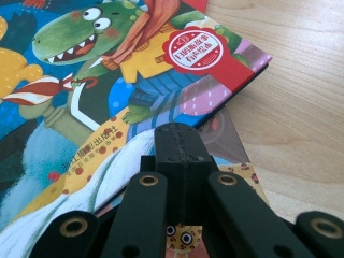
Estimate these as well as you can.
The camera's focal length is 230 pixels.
Of pixel column 27, row 170 and the red round sticker at pixel column 195, row 50, which has the smaller depth?
[A] pixel column 27, row 170
[B] the red round sticker at pixel column 195, row 50
Answer:
[A] pixel column 27, row 170
Of pixel column 110, row 86 and pixel column 60, row 194, which has the smaller depth?
[A] pixel column 110, row 86
[B] pixel column 60, row 194
Answer:
[B] pixel column 60, row 194
Of pixel column 154, row 16 and pixel column 160, row 75, which has the smaller depth?
[A] pixel column 160, row 75
[B] pixel column 154, row 16
Answer:
[A] pixel column 160, row 75
I want to know how far pixel column 68, row 154 is from the red round sticker at pixel column 195, row 50.
[A] 0.075 m
[B] 0.042 m
Answer:
[A] 0.075 m
Tell me the distance from the viewpoint to pixel column 68, row 154.
[A] 0.221 m
[B] 0.089 m
[C] 0.140 m
[D] 0.056 m
Answer:
[B] 0.089 m
How far is pixel column 129, row 137 from where the picture was taken?
[A] 0.135 m
[B] 0.092 m
Answer:
[B] 0.092 m
